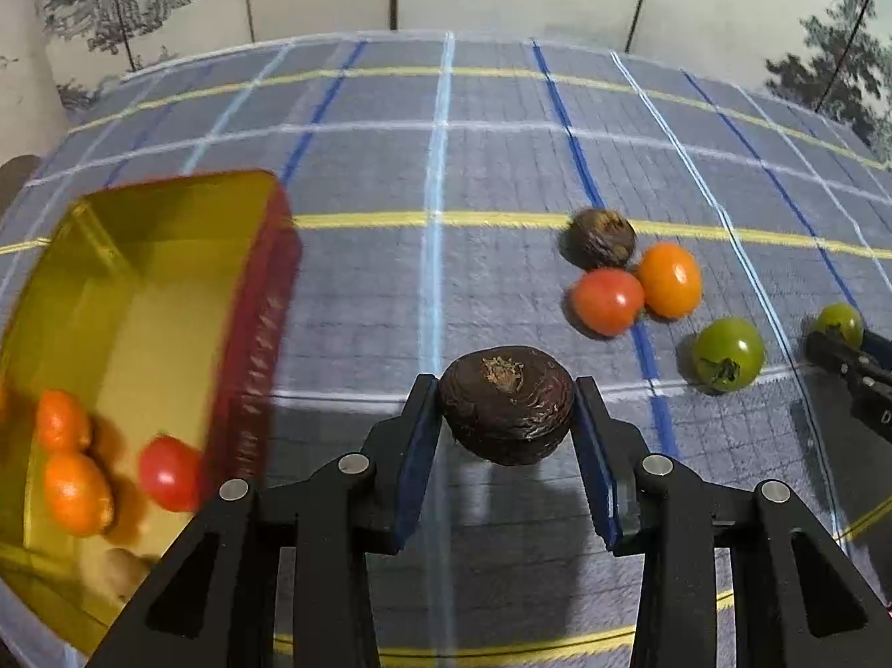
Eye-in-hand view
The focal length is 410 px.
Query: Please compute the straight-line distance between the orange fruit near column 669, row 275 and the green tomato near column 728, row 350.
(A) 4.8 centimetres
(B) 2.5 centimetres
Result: A
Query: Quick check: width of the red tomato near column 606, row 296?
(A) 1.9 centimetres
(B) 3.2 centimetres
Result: B
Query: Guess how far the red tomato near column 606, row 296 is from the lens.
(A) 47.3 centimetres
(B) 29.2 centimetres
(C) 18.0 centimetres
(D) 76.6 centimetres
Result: C
